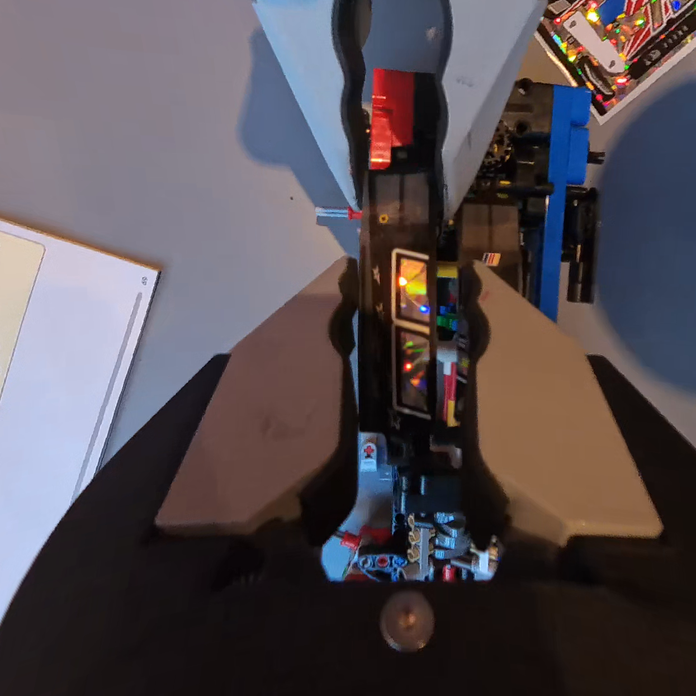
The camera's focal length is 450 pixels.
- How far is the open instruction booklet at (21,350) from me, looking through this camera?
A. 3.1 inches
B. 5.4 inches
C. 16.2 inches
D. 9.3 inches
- D.
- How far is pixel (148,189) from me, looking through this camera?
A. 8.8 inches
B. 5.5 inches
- A.
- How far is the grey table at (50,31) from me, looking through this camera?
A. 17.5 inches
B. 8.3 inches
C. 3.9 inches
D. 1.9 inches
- B.
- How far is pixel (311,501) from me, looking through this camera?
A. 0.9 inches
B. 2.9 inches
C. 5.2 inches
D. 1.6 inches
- B.
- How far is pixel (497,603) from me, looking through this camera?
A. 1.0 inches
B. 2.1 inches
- B.
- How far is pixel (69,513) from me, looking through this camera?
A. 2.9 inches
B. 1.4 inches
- A.
